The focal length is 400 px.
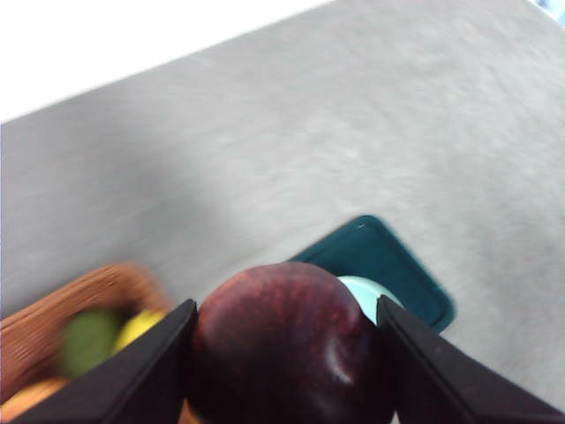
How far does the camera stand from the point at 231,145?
54.9cm

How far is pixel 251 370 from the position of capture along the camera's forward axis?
0.089m

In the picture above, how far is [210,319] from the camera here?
0.102 meters

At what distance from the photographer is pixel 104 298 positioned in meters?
0.385

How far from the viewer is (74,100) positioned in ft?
1.806

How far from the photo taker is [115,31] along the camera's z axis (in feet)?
1.653

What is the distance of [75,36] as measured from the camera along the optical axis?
47.5 cm

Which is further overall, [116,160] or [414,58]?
[414,58]

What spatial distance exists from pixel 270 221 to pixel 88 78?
1.023 feet

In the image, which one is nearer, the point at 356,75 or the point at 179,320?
the point at 179,320

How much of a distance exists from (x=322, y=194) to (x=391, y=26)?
37.1 cm

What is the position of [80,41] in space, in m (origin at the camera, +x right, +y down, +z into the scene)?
(-0.251, -0.206, 0.486)

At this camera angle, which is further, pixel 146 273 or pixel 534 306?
pixel 534 306

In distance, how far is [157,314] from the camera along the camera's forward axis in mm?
363

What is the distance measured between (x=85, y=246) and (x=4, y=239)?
87 mm

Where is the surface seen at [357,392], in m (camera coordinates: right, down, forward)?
(0.015, 0.040, 0.090)

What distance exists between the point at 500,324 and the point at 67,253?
50.6 centimetres

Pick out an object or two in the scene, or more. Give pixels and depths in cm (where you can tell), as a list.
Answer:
- dark tray [396,274]: 48.7 cm
- table [265,149]: 55.2 cm
- wicker basket [53,319]: 37.2 cm
- plum [287,348]: 9.0 cm
- pale green bowl [371,296]
